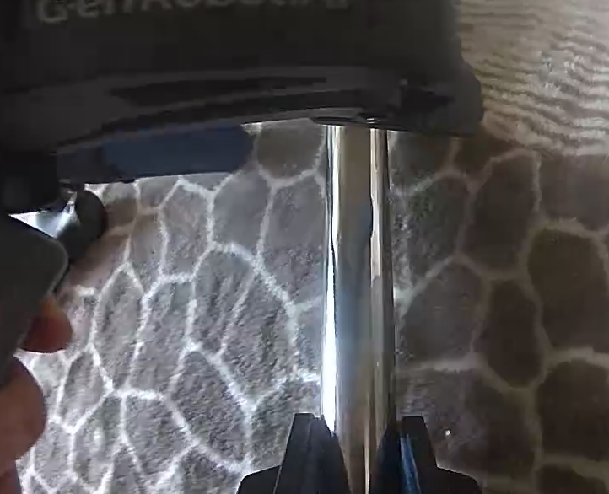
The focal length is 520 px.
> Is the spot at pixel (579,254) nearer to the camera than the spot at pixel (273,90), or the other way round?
the spot at pixel (273,90)
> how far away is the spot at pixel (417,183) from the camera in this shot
around 15.9 centimetres
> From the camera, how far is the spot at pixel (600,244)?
around 12.4 centimetres
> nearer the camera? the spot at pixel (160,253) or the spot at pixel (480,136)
the spot at pixel (480,136)
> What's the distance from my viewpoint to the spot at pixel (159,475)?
around 15.7 centimetres
